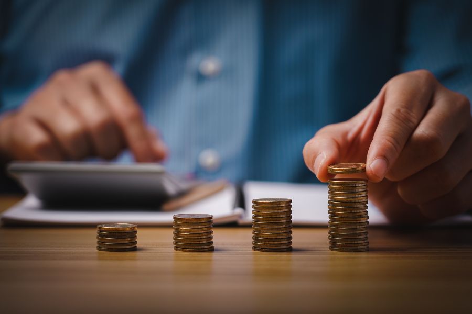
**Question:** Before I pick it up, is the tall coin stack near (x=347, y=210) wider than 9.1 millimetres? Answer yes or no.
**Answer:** Yes

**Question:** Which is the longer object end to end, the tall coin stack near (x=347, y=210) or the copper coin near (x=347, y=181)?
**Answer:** The tall coin stack

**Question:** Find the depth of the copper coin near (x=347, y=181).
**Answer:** 401 millimetres

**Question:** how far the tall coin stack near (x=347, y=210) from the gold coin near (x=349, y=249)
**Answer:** 21 millimetres

